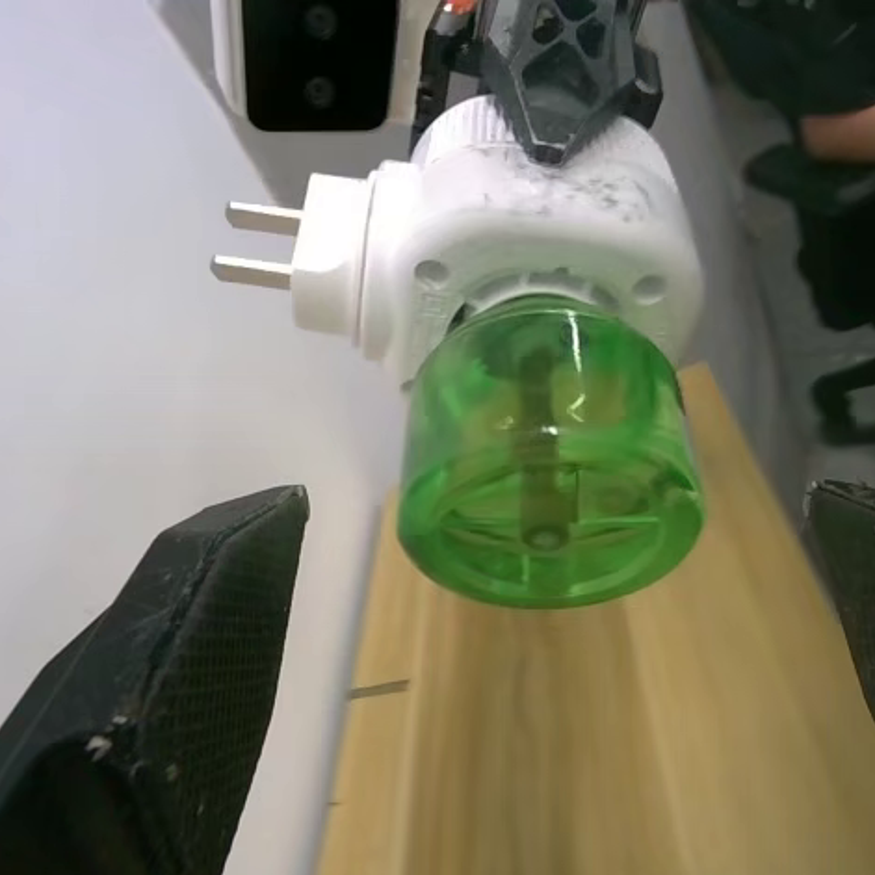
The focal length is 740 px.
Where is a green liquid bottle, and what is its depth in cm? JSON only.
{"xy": [550, 493], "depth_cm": 9.5}
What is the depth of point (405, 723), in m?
0.433
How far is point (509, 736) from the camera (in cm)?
39.3
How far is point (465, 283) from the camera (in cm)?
11.5
